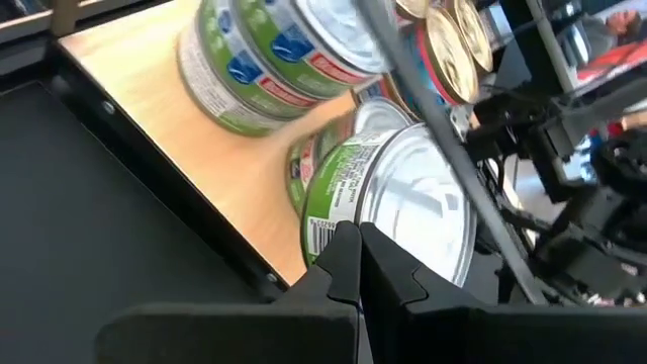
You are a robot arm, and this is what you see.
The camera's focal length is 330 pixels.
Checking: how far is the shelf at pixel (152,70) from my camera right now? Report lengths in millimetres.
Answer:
175 millimetres
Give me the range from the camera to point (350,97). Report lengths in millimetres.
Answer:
298 millimetres
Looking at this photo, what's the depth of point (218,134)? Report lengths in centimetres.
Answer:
19 centimetres
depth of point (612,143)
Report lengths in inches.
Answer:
14 inches
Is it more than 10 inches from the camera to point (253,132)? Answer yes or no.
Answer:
no
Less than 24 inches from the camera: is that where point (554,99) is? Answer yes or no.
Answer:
yes
